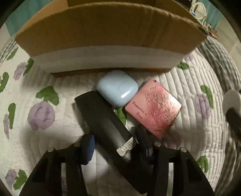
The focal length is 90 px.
Query: Check: the pale blue earbud case near (117, 88) nearer than 0.2 metres to camera? Yes or no?
Result: yes
Query: Estimate how far from the lens the cardboard box near (105, 31) is.
Result: 0.060 metres
Query: How much distance separates the camera from the point at (156, 88)?
Result: 0.127 metres
Query: What distance separates the pink rose-printed case near (153, 105) from the camera?
Result: 0.122 metres
